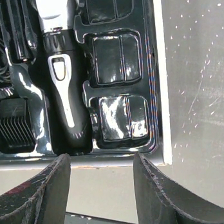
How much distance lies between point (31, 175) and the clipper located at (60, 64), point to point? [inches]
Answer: Approx. 6.8 in.
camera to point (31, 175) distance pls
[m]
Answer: Approx. 0.342 m.
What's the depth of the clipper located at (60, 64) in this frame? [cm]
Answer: Approx. 25.2 cm.
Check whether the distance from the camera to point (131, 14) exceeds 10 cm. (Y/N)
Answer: Y.
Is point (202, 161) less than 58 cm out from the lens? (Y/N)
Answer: Y.
